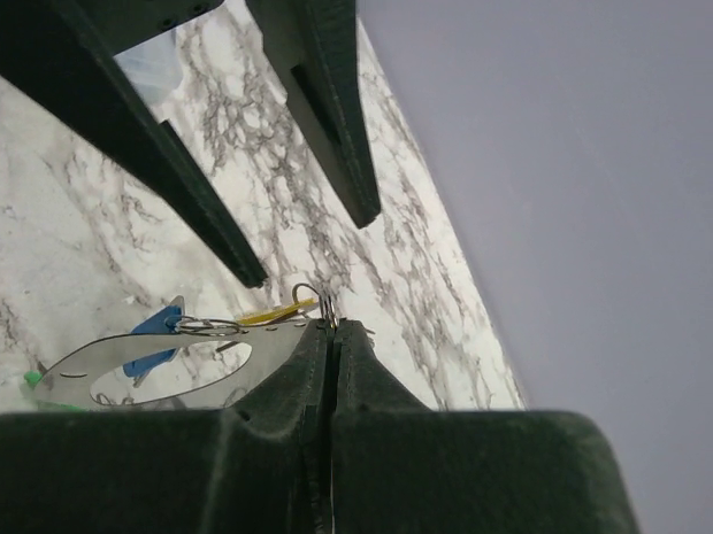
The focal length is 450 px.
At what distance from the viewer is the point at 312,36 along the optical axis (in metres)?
0.10

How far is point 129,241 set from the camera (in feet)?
1.15

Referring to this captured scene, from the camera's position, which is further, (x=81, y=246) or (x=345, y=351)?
(x=81, y=246)

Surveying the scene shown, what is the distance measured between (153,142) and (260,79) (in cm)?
50.0

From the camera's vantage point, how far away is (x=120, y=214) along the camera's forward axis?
1.167ft

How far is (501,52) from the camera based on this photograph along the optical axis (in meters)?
0.67

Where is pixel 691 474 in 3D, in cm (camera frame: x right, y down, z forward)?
(43.1, 26.7, 56.7)

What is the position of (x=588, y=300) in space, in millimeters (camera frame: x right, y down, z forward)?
(327, 47, 630)

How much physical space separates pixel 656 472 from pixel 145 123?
0.74 m

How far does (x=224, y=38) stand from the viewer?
53.0cm

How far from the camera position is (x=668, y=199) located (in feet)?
1.82

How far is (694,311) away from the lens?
1.804ft

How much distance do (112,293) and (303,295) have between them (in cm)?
18.0

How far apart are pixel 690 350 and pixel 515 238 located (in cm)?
26.6

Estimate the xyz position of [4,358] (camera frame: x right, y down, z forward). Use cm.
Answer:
(-21.2, 5.5, 26.9)

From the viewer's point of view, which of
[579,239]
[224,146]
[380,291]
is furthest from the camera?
[579,239]

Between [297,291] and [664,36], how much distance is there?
1.765 feet

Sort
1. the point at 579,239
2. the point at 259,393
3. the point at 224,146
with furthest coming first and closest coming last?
the point at 579,239
the point at 224,146
the point at 259,393

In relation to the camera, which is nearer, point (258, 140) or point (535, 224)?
point (258, 140)

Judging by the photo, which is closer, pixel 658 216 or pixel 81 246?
pixel 81 246

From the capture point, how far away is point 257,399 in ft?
0.27

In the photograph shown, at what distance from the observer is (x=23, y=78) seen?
0.257 ft

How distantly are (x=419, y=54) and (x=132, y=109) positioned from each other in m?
0.77
